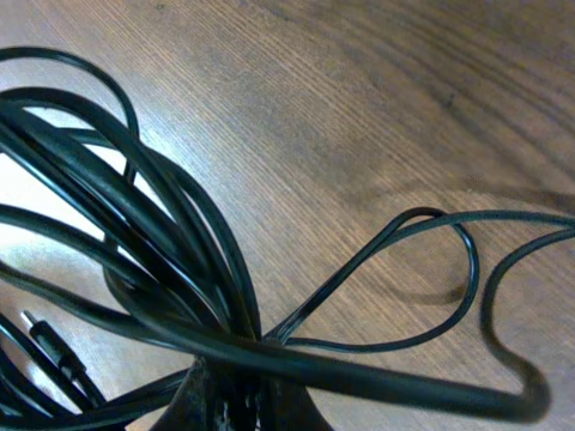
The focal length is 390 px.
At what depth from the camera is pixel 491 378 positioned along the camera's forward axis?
16.3 cm

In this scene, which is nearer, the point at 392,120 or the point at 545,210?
the point at 545,210

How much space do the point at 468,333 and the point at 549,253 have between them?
0.044 metres

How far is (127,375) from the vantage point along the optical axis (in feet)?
0.772

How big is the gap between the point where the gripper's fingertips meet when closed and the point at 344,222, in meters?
0.109

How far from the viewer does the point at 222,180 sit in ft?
0.726

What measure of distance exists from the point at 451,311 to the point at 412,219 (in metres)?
0.042

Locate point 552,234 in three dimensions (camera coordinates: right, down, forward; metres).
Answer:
(0.103, 0.007, 0.160)

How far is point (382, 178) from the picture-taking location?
0.187 metres

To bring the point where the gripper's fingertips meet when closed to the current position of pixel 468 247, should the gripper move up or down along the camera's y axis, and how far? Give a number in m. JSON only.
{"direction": "up", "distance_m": 0.021}

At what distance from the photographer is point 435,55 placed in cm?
18.3

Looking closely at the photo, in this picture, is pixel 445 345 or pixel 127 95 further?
pixel 127 95

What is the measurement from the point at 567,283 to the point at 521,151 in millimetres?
54

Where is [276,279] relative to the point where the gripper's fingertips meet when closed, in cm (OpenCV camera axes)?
(0.3, -0.1, 10.9)

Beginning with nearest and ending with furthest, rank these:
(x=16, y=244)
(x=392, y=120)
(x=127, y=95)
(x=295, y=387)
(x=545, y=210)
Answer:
(x=295, y=387) → (x=545, y=210) → (x=392, y=120) → (x=127, y=95) → (x=16, y=244)

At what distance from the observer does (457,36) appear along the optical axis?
18.0 centimetres

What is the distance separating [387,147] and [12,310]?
11.93 inches

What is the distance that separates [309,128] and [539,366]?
14.1cm

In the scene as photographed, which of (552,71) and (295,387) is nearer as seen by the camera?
(295,387)

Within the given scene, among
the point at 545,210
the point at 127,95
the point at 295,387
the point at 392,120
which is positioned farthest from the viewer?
the point at 127,95

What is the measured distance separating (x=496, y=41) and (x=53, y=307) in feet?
1.021

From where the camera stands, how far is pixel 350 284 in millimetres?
188

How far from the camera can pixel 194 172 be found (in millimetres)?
229

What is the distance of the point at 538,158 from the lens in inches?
6.46

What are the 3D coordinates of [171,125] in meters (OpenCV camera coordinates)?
(-0.073, -0.057, 0.239)

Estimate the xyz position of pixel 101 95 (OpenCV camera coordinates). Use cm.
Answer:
(-13.4, -8.7, 26.7)

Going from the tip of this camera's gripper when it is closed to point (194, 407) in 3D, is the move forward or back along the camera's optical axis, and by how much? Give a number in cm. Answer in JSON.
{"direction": "back", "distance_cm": 3.5}
